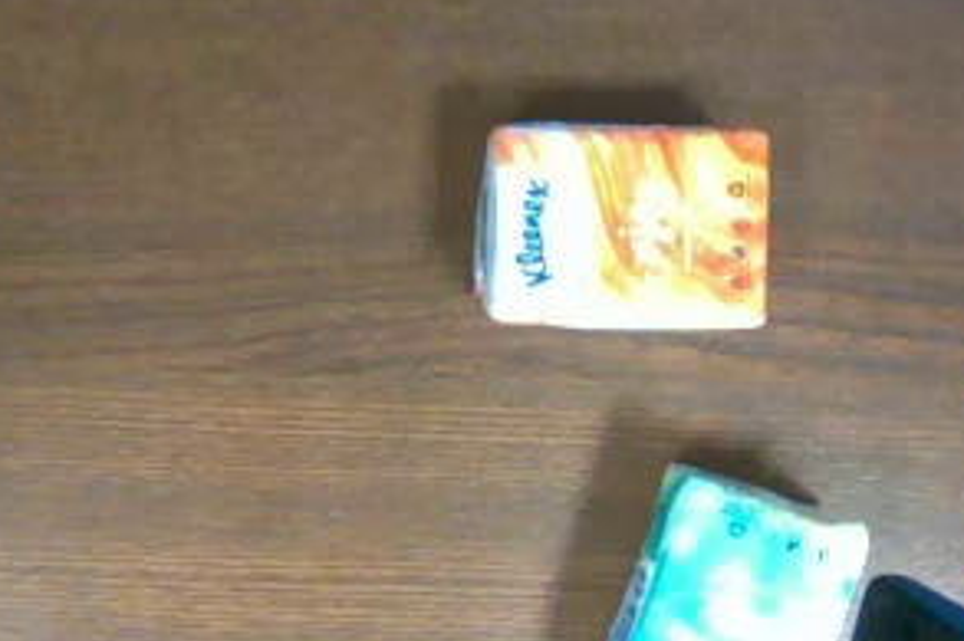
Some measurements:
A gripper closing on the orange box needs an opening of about 7.6 cm.
